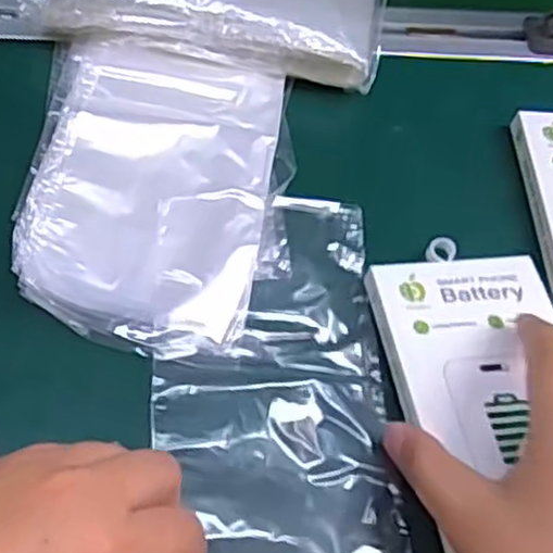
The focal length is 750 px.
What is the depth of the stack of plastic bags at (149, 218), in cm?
37.1
